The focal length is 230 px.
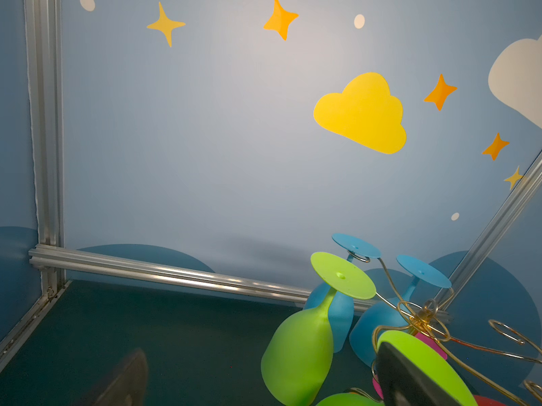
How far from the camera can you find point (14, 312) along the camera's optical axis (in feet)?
1.278

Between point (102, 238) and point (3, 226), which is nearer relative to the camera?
point (3, 226)

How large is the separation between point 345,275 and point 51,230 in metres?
0.576

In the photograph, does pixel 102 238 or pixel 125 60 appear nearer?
pixel 125 60

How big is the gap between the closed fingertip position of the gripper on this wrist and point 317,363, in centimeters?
24.0

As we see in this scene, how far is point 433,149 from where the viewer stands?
61.7 cm

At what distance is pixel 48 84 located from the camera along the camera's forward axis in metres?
0.388

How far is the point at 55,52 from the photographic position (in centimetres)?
38.0

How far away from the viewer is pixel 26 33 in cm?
35.5

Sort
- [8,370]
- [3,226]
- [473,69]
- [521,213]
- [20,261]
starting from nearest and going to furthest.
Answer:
[8,370]
[3,226]
[20,261]
[473,69]
[521,213]

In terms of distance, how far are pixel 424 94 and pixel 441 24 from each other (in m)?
0.115

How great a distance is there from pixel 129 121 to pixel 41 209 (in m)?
0.242

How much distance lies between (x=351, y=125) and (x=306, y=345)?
44.4 centimetres

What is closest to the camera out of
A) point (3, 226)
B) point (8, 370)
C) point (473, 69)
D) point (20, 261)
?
point (8, 370)

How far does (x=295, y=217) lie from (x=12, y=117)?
558mm

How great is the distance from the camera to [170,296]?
0.551m

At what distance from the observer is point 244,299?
2.076 ft

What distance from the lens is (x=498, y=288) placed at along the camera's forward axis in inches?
28.25

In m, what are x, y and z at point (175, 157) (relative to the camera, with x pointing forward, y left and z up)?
(0.476, 0.200, 0.086)

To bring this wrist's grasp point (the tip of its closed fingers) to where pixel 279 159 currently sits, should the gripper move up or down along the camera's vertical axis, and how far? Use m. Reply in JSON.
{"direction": "up", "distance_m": 0.147}

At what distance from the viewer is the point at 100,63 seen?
1.312 feet

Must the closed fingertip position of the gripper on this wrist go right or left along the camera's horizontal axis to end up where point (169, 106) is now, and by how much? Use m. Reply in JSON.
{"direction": "left", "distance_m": 0.191}

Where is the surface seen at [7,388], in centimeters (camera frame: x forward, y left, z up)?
(29.6, 39.8, -25.9)

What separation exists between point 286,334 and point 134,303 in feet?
1.313

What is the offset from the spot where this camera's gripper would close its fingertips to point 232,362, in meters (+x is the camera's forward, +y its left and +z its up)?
(0.370, 0.078, -0.262)

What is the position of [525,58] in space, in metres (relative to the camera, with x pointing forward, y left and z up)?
(0.584, -0.570, 0.302)

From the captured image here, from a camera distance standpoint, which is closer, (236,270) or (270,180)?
(270,180)
